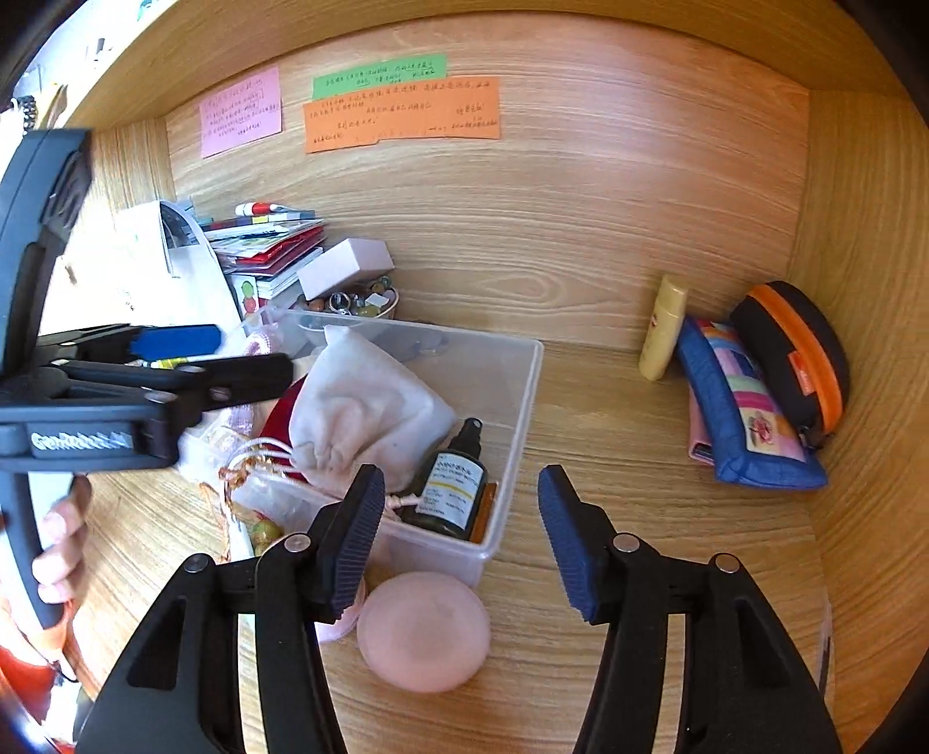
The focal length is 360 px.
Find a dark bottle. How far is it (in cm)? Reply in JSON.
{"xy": [456, 477], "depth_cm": 19.5}
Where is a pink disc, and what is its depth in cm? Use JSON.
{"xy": [424, 627], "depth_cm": 13.6}
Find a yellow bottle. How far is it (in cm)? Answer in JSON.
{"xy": [666, 323], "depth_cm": 28.2}
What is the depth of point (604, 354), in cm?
36.2
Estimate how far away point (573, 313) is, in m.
0.358
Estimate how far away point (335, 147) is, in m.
0.297
